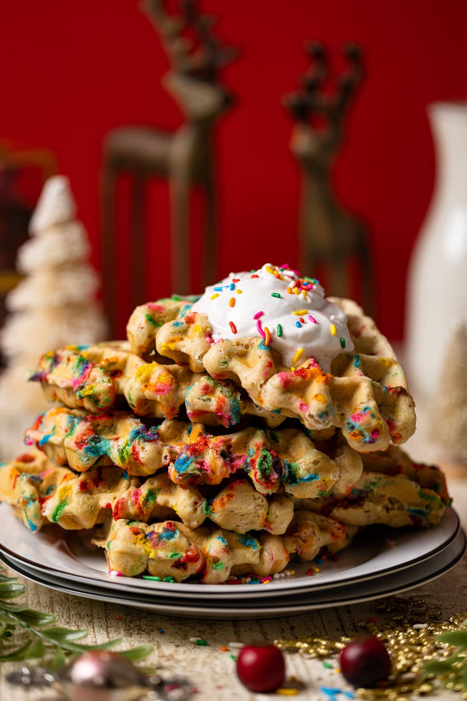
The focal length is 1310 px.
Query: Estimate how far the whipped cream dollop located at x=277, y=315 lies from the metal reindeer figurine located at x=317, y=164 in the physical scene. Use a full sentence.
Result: The estimated distance from the whipped cream dollop located at x=277, y=315 to the metal reindeer figurine located at x=317, y=164 is 38.5 cm.
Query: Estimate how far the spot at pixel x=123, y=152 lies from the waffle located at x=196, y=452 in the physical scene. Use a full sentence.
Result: The estimated distance from the spot at pixel x=123, y=152 to the waffle located at x=196, y=452 is 47.8 cm.
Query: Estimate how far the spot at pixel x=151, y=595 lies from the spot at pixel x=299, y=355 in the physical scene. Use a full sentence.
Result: The estimated distance from the spot at pixel x=151, y=595 to the spot at pixel x=299, y=355 is 10.5 cm.
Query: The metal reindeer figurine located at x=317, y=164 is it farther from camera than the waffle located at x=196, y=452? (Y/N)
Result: Y
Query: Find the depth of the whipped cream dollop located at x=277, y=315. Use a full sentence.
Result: The camera is separated from the whipped cream dollop located at x=277, y=315 by 50.8 cm.
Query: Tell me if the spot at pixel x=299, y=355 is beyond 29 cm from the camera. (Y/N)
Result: Y
